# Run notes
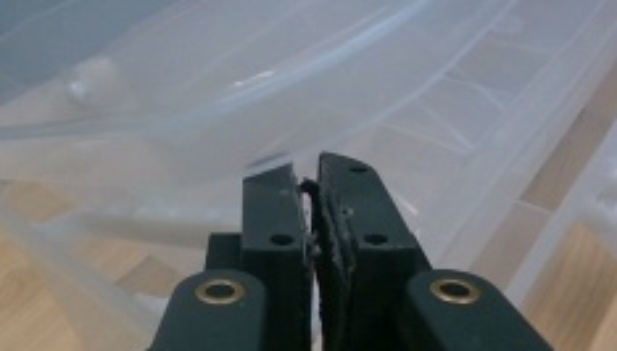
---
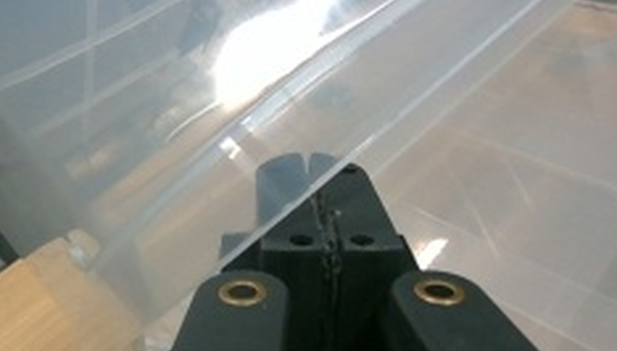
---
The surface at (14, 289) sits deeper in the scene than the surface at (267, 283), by twelve inches.
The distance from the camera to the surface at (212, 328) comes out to three inches.
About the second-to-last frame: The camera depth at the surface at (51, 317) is eleven inches.
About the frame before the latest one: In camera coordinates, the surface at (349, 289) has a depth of three inches.
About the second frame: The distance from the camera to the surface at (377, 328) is three inches.
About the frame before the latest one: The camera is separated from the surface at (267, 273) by three inches.
